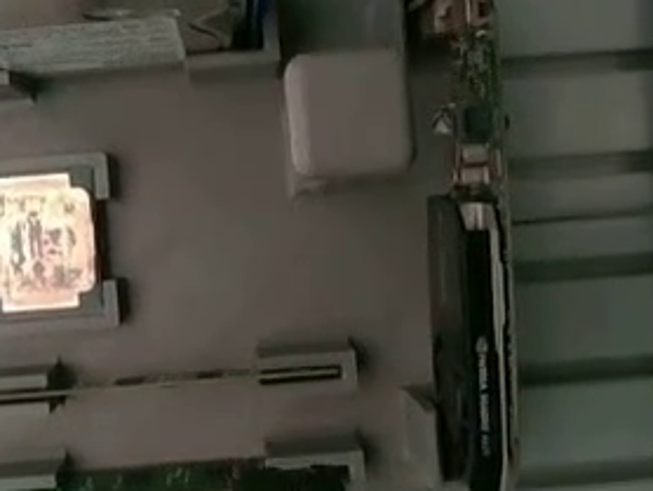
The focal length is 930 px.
[INFO] distant one of the point at column 3, row 294, the point at column 351, row 90: the point at column 3, row 294
[INFO] depth to the point at column 167, row 163: 346 mm
[INFO] the point at column 595, row 292 camera distance: 371 mm
[INFO] lens-to-point at column 224, row 285 distance: 350 mm
[INFO] depth at the point at column 557, row 339: 371 mm
[INFO] the point at column 337, row 428 depth estimate: 356 mm
